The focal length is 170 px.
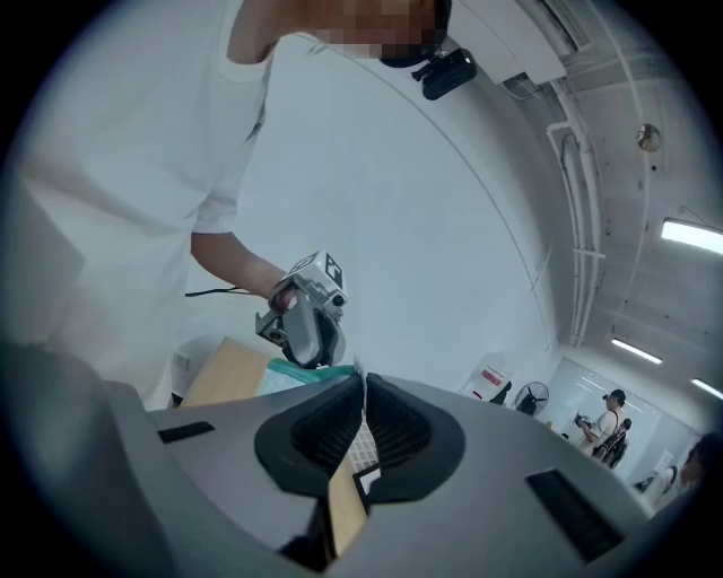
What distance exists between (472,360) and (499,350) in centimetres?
50.1

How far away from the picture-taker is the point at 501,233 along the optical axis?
41.28 inches

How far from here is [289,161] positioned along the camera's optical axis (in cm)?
56.2

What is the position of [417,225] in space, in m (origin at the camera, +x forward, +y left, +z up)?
(0.811, -0.271, 0.332)

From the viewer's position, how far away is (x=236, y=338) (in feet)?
2.10

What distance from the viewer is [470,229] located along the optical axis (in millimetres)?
937

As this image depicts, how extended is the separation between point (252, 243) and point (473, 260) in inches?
48.93

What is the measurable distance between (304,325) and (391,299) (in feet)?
2.36

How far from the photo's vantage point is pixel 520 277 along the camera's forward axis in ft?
4.22

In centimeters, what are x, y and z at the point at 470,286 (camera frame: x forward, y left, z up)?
(105.2, -72.7, 3.1)

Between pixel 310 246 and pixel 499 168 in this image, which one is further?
pixel 499 168

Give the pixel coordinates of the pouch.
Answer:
(296, 374)

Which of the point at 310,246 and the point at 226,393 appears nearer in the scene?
the point at 226,393

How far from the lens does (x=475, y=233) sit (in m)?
0.96

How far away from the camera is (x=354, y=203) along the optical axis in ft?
2.26

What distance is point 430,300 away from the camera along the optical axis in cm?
95.9

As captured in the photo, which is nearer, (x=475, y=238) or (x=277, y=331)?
(x=277, y=331)

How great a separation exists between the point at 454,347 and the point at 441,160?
4.062 feet
